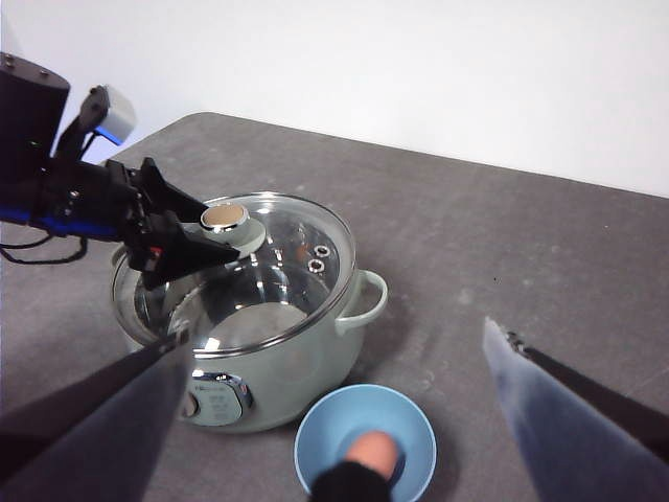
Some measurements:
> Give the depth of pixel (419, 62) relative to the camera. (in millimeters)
approx. 790 mm
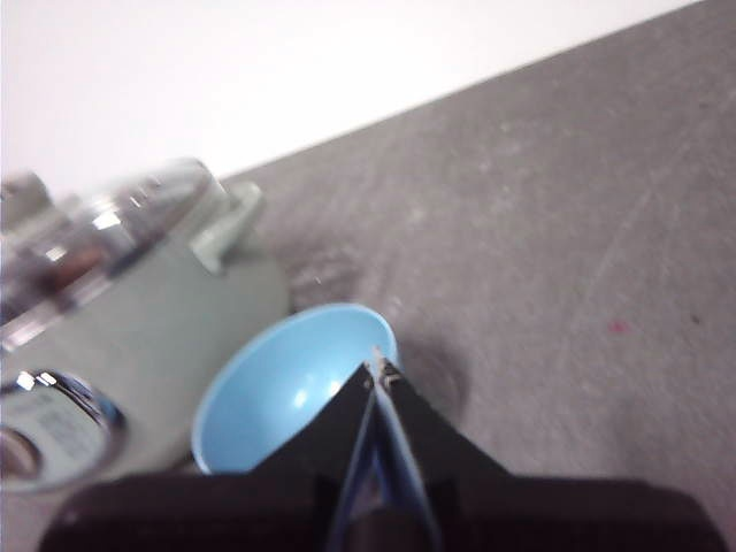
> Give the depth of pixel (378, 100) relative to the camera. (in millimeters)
approx. 781 mm
